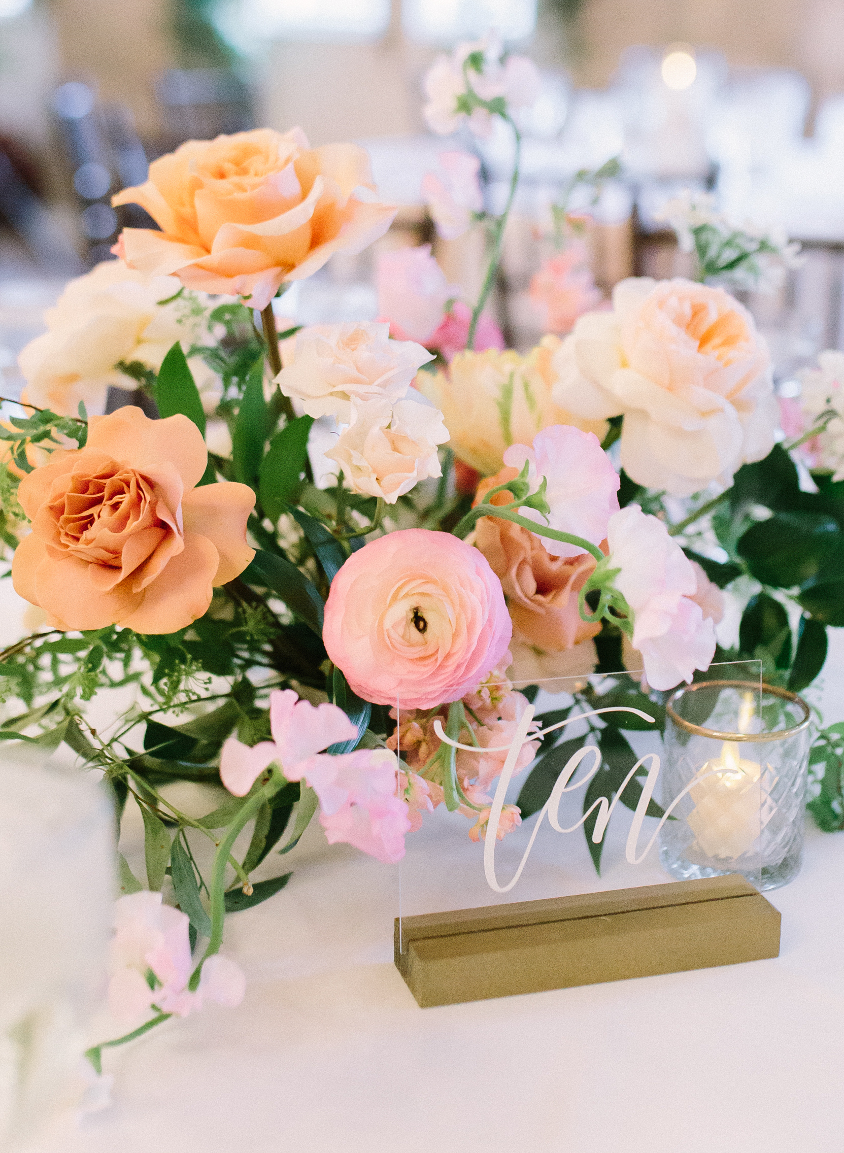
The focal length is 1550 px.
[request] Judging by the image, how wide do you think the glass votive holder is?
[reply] 7.1 cm
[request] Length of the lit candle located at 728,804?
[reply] 4.3 cm
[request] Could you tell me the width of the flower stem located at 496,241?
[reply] 0.3 cm
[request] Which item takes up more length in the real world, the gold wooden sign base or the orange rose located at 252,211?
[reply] the gold wooden sign base
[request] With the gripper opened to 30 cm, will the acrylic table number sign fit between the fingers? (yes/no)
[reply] yes
